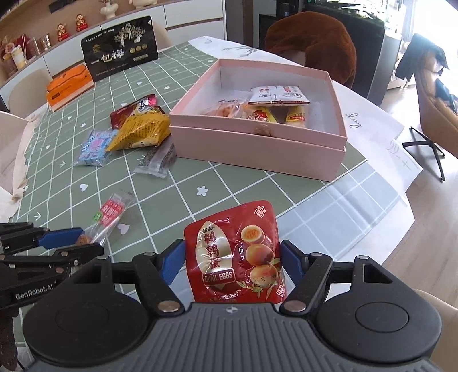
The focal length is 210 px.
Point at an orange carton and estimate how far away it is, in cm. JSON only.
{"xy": [70, 86], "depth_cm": 42.1}
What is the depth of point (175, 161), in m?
0.26
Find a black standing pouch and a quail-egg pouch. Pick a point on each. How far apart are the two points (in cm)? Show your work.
Black standing pouch: at (120, 49), depth ≈ 47.6 cm
Quail-egg pouch: at (235, 252), depth ≈ 12.5 cm
Gap across the image ≈ 58.5 cm
Depth gap = 47.6 - 12.5 = 35.1 cm
Distance = sqrt(gap across the image^2 + depth gap^2) = sqrt(58.5^2 + 35.1^2) = 68.2 cm
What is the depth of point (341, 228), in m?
0.20
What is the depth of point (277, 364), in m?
0.04
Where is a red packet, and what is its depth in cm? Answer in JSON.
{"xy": [132, 110], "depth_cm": 32.5}
